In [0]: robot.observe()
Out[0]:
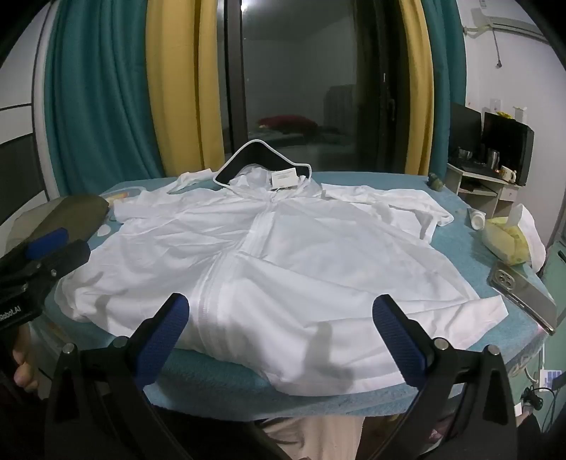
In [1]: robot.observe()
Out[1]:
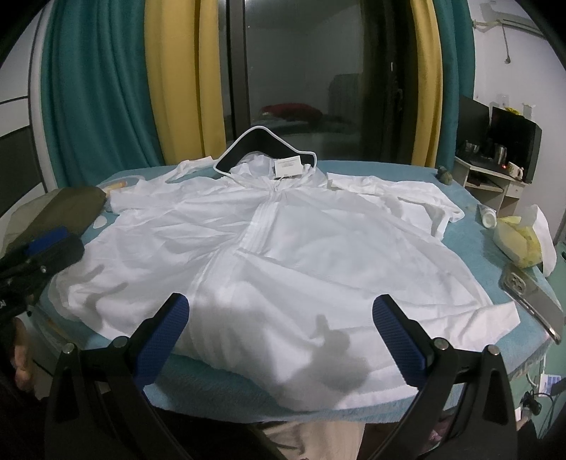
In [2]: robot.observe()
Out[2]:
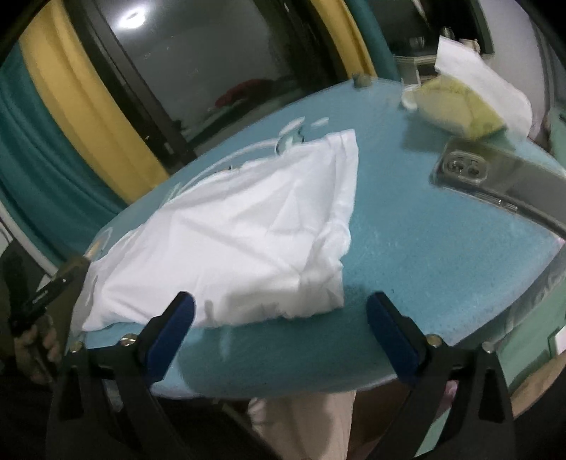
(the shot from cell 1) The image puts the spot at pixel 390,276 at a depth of 20.3 centimetres.
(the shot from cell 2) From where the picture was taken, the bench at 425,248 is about 11.1 centimetres away.
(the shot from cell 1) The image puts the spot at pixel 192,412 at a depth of 10.8 centimetres.
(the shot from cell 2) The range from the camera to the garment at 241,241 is 18.1 centimetres.
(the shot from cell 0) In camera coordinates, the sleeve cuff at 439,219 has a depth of 29.2 centimetres.
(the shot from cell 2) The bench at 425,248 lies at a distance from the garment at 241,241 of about 14.0 centimetres.
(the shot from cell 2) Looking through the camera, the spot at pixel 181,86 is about 74.4 centimetres away.
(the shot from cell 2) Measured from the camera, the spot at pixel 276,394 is 9.7 centimetres away.
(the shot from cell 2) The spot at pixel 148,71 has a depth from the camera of 60.3 centimetres.
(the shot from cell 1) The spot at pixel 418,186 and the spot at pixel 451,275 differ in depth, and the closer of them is the spot at pixel 451,275.
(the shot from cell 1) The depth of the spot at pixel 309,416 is 10.8 centimetres.
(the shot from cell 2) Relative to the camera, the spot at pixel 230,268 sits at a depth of 17.1 centimetres.
